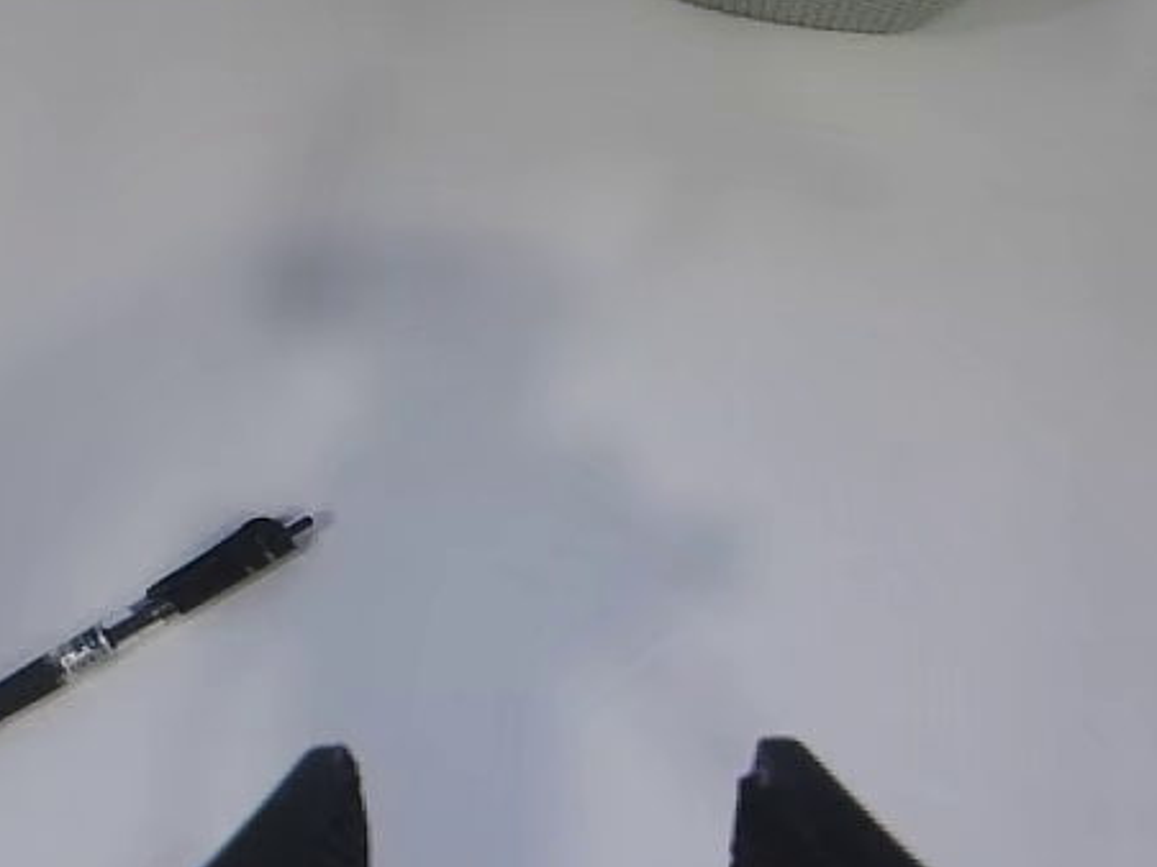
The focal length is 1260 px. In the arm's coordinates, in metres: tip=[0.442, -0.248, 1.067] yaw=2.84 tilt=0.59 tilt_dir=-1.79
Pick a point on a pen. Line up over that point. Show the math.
Pen: at (268, 539)
Where the gripper would land: (576, 742)
Error right in the image: about -0.101 m
Error up in the image: about 0.066 m
Image right, in the arm's axes = (cos(yaw), sin(yaw)) = (cos(2.84), sin(2.84)) = (-0.955, 0.297)
Image up, in the arm's axes = (-sin(yaw), cos(yaw)) = (-0.297, -0.955)
Move = error right * image right + error up * image up = -0.101 * (-0.955, 0.297) + 0.066 * (-0.297, -0.955) = (0.077, -0.093) m
New position = tip + move = (0.442, -0.248) + (0.077, -0.093) = (0.519, -0.341) m
Length of the move = sqrt(0.077^2 + (-0.093)^2) = 0.121 m
Lined up before the move (within 0.02 m)? 0.121 >= 0.02, so no
